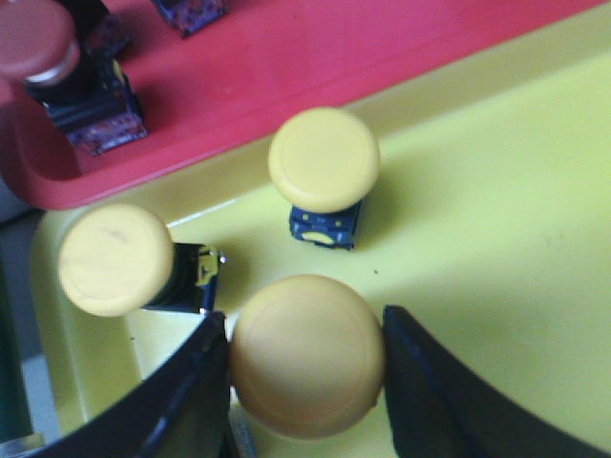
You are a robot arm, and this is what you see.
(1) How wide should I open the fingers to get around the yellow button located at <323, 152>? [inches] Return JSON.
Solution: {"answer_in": 1.5}
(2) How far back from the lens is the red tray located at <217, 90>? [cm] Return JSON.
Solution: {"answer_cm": 25.6}
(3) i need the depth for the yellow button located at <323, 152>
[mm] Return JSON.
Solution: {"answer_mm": 160}
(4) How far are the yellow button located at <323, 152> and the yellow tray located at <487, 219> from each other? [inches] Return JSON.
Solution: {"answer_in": 4.2}
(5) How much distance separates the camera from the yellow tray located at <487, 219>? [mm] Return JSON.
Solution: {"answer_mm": 224}
